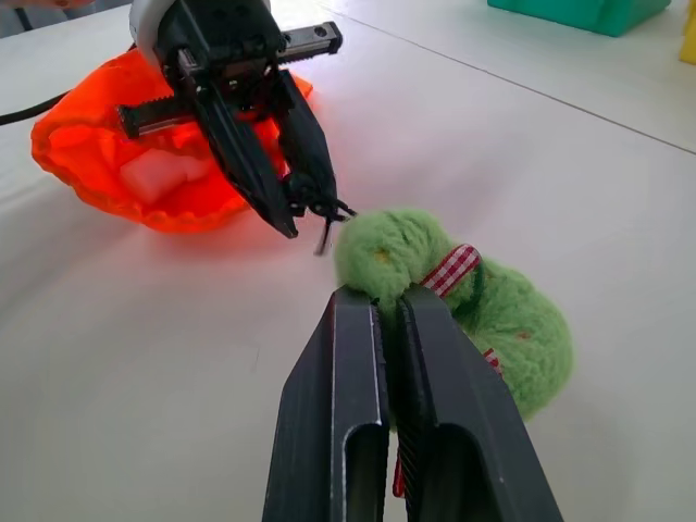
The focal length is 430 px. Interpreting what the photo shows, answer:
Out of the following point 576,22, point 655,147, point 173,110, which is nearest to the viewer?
point 173,110

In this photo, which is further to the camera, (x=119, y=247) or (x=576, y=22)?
(x=576, y=22)

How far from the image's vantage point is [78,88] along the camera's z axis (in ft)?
0.733

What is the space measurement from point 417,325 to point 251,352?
0.407 feet

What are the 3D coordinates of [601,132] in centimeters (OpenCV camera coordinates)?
(16.4, -8.2, 26.8)

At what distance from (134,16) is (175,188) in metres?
0.101

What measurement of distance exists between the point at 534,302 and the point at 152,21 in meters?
0.185

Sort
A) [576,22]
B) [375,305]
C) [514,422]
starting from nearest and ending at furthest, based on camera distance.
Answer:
1. [514,422]
2. [375,305]
3. [576,22]

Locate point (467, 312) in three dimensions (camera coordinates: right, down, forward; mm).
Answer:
(31, 13, 105)

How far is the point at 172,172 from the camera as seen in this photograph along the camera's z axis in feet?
0.835

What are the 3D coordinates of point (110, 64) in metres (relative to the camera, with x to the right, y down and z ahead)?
(-0.129, -0.110, 0.235)

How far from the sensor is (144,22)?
180 millimetres

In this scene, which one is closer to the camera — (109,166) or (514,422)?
(514,422)

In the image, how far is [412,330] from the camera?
0.075 m

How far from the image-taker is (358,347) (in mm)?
69

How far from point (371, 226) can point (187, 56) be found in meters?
0.127

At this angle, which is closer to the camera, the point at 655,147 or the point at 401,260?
the point at 401,260

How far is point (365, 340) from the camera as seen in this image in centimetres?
7.0

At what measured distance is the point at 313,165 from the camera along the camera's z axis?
7.10 inches

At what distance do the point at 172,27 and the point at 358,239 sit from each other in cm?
14.4

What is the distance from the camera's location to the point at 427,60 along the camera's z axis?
1.207 ft

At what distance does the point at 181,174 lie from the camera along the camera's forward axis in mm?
259

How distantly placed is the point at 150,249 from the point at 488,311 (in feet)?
0.647
